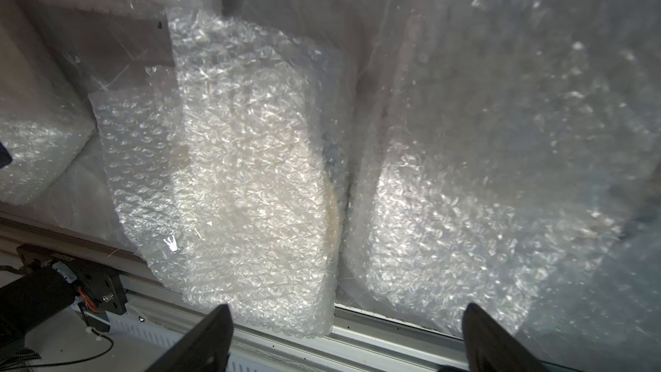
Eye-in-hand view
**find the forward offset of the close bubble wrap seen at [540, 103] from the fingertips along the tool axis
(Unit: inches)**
2.0 in.

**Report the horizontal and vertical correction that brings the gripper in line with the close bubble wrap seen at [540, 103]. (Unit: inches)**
Right by 3.4 in, then up by 2.6 in.

